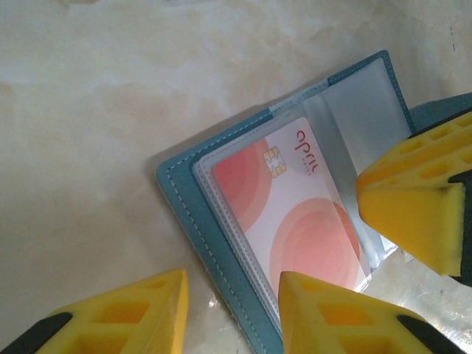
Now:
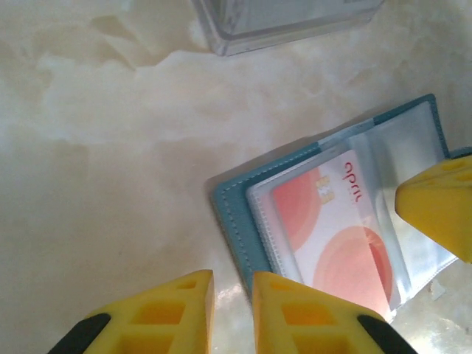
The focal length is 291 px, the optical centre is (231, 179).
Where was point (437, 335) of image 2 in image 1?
[412, 297]
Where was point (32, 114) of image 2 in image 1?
out of view
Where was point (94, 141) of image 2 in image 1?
[20, 80]
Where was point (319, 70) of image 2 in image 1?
[277, 23]
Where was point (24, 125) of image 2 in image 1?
out of view
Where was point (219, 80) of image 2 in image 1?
[167, 24]
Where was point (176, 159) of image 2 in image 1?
[120, 105]
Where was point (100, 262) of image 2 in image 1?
[32, 214]
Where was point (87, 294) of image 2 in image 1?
[16, 250]
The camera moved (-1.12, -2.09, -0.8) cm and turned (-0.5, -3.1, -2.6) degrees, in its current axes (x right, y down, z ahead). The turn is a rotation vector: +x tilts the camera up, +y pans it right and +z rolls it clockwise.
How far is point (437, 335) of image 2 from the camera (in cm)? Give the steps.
Same point in image 1: (412, 297)
Lens distortion: small
Corrected for the turn = (412, 297) rotated by (0.5, 3.1, 2.6) degrees = (428, 307)
Parallax in y = 307 - 335 = -28 px
Pixels from centre = 307 - 179 = 128 px
Depth = (focal length * move down - pixels from centre * move ahead) / parallax = (291 * (-2.09) - 128 * (-0.8)) / (-28) = (-608.19 - (-102.4)) / (-28) = -505.79 / (-28) = 18.1 cm
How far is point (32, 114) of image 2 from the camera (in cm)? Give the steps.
Same point in image 1: out of view, so can't triangulate
Depth by eye: about 9.1 cm
